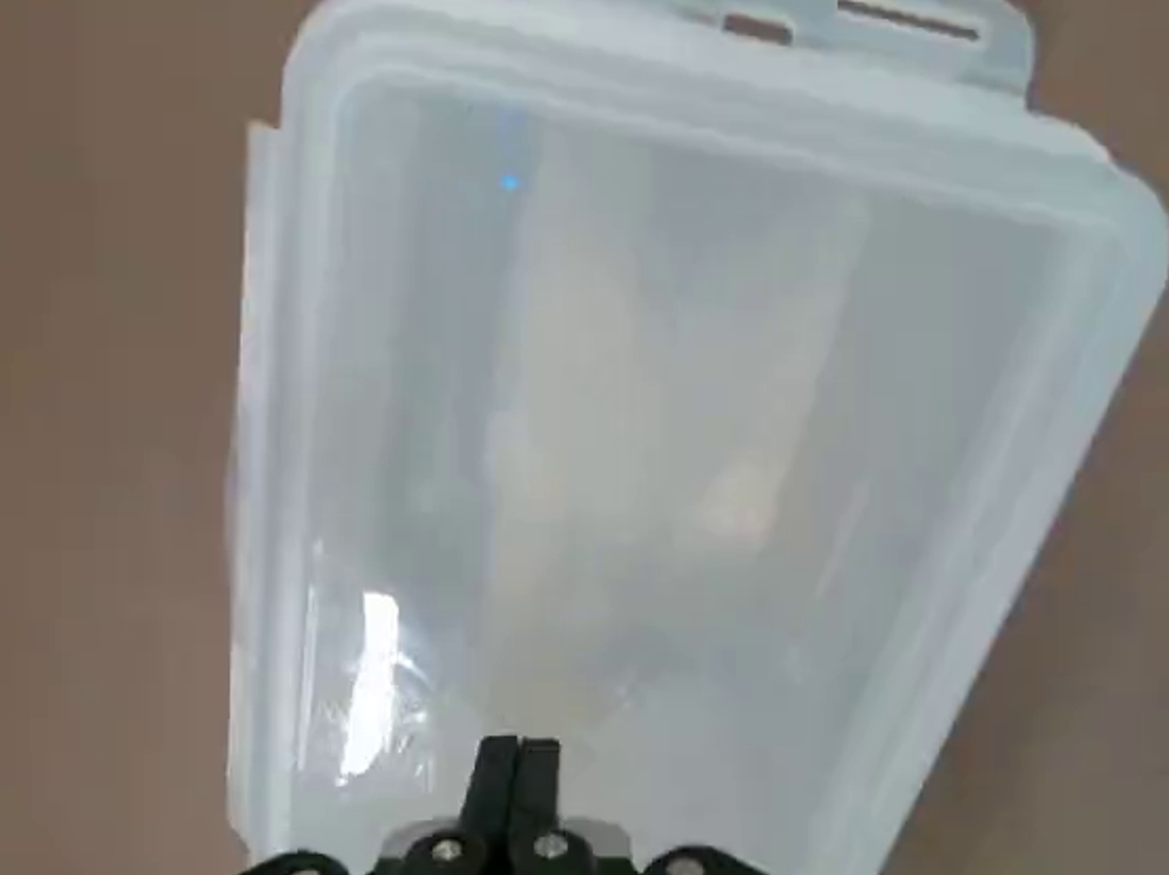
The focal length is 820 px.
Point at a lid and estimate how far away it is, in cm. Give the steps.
Location: (695, 443)
Edges: (241, 410), (1082, 453)
Apparent span = sqrt((1082 - 241)^2 + (453 - 410)^2) = 842 px
Real span: about 27.0 cm
Distance = focal length * real span / apparent span = 820 * 27.0 / 842 = 26.3 cm
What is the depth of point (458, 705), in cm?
30.2
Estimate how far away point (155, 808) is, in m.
0.355
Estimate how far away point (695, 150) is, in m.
0.231
